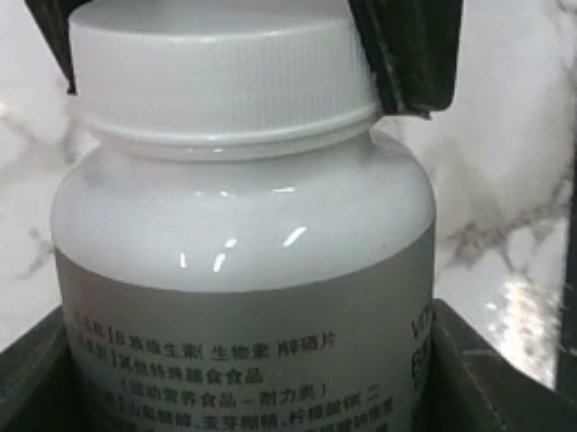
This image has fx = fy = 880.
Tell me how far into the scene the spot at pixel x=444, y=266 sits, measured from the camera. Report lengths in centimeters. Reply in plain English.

It's about 32.8cm away.

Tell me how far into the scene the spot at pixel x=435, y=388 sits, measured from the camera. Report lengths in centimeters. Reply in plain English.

It's about 11.9cm away.

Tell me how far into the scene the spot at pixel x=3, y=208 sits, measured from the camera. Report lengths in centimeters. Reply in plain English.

It's about 33.6cm away.

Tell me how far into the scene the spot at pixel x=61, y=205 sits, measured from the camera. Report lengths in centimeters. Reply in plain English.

It's about 10.8cm away.

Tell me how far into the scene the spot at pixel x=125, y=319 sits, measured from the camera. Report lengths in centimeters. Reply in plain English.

It's about 10.0cm away.

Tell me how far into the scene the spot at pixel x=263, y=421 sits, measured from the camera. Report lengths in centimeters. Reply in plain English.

It's about 10.1cm away.

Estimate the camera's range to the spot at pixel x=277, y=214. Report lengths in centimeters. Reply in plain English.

The camera is 9.6cm from the spot at pixel x=277, y=214.

